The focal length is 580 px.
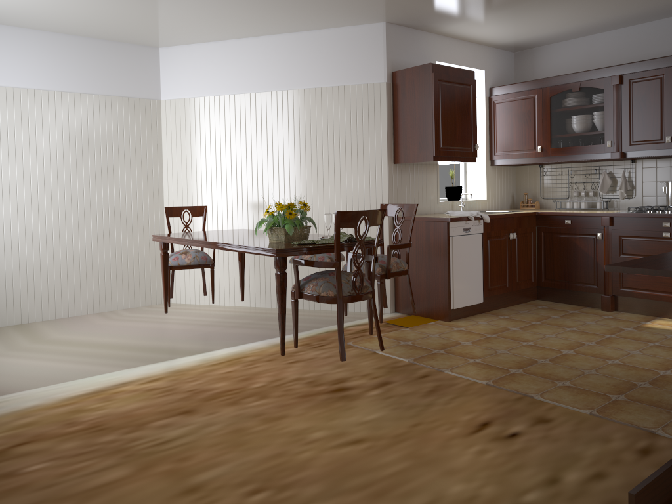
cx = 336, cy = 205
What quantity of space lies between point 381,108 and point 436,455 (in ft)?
10.4

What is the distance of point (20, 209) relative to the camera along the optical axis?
4.79 m

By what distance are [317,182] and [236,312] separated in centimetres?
135

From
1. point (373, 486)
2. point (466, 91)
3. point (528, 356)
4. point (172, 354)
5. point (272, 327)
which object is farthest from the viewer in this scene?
point (466, 91)

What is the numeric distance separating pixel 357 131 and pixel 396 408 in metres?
2.71

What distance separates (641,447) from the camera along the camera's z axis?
7.56 feet

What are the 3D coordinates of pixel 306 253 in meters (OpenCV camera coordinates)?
(-0.15, 0.24, 2.95)

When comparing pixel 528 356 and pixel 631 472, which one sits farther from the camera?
pixel 528 356

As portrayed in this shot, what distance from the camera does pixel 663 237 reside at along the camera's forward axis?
445 cm

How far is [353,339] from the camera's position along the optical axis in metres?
4.07

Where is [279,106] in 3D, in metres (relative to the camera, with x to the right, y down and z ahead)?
(-0.51, -0.88, 5.17)

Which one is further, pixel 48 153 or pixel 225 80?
pixel 225 80

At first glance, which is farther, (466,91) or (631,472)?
(466,91)

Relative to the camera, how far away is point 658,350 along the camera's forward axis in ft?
11.9

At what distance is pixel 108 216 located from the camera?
5244 mm

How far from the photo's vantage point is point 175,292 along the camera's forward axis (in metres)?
5.56

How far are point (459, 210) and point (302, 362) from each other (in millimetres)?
2545

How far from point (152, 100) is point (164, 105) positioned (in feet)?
0.38

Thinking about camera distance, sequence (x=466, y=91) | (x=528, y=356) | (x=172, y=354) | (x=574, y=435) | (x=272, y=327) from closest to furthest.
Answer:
(x=574, y=435) < (x=528, y=356) < (x=172, y=354) < (x=272, y=327) < (x=466, y=91)

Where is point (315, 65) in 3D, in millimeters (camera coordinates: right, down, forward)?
(-175, -1224, 5062)

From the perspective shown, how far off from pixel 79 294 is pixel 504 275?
3.70 m

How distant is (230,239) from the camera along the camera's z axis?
3.50 m

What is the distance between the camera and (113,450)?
238cm
